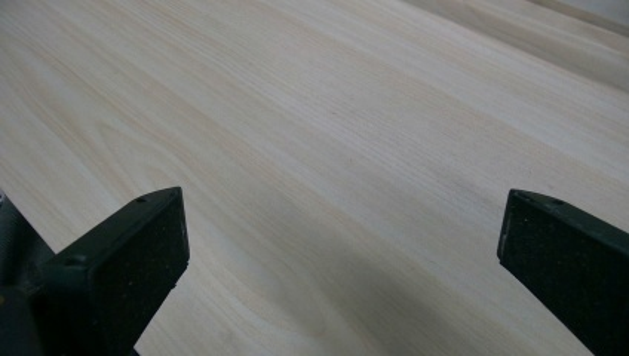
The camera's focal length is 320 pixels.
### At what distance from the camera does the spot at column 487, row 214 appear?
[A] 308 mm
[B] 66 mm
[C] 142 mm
[C]

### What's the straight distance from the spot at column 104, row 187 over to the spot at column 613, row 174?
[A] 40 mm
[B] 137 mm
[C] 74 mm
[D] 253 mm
[D]

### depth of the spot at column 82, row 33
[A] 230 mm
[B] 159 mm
[A]

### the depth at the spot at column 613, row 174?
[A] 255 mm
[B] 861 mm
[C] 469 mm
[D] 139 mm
[D]

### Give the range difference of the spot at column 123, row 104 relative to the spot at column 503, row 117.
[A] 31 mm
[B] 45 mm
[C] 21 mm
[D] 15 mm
[B]

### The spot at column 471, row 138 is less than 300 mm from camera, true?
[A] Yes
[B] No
[A]

